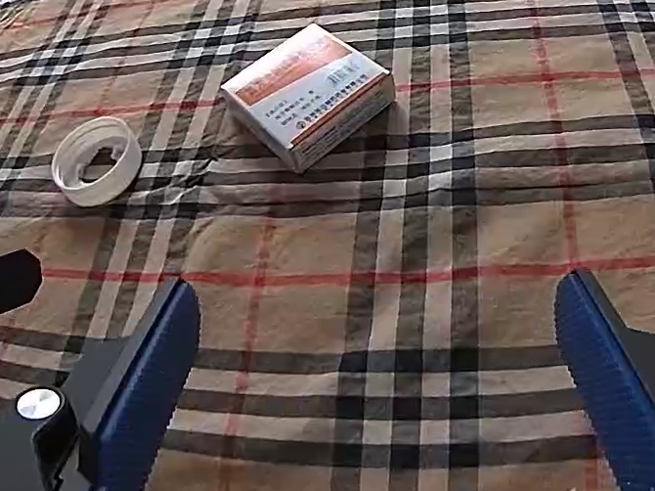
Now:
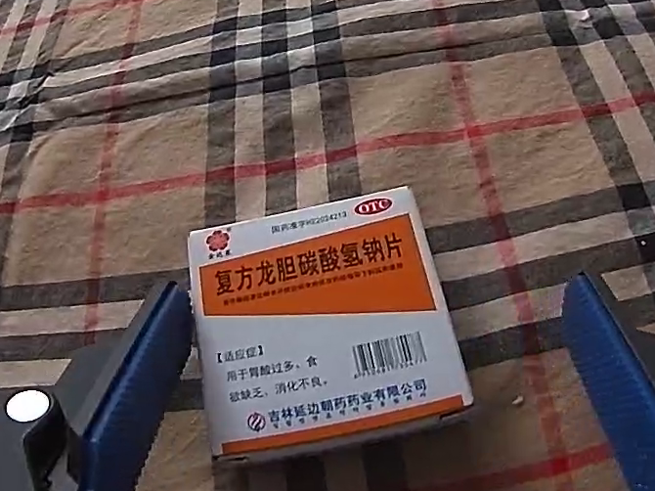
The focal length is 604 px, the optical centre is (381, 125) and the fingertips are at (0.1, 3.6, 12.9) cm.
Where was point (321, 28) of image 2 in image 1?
[459, 156]
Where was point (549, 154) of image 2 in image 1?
[634, 293]
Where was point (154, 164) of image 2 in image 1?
[306, 260]
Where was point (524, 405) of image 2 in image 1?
out of view
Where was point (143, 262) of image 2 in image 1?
[290, 343]
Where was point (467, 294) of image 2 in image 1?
[549, 404]
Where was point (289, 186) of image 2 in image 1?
[420, 296]
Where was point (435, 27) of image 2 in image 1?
[556, 166]
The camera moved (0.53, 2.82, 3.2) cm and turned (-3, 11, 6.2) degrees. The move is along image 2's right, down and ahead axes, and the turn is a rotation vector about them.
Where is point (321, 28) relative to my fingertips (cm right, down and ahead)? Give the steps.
Same point in image 1: (459, 156)
Lens distortion: small
Without the rotation = (459, 156) rotated by (3, -11, -6.2) degrees = (344, 122)
Shift in y = 122 - 28 = 94 px
Pixels from centre = 122 - 125 = -3 px
Depth = (focal length · move down - pixels from centre · move ahead) / shift = (604 · 2.82 - (-3) · 3.2) / 94 = (1703.28 - (-9.6)) / 94 = 1712.88 / 94 = 18.2 cm
Right of the camera = (x - centre x) · depth / focal length = (321 - 381) · 18.2 / 604 = -1.8 cm
Down from the camera = (y - centre y) · depth / focal length = (28 - 125) · 18.2 / 604 = -2.9 cm
Offset = (right, down, depth) - fingertips = (-1.8, -2.9, 18.2) - (0.1, 3.6, 12.9) = (-1.9, -6.5, 5.3) cm
Between the fingers? no
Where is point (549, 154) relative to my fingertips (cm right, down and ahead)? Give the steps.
Same point in image 1: (634, 293)
Lens distortion: too large to triangulate
Depth by eye ≈ 15.1 cm
Right of the camera = (x - centre x) · depth / focal length = (549 - 381) · 15.1 / 604 = 4.2 cm
Down from the camera = (y - centre y) · depth / focal length = (154 - 125) · 15.1 / 604 = 0.7 cm
Offset = (right, down, depth) - fingertips = (4.2, 0.7, 15.1) - (0.1, 3.6, 12.9) = (4.1, -2.9, 2.2) cm
Between the fingers? no
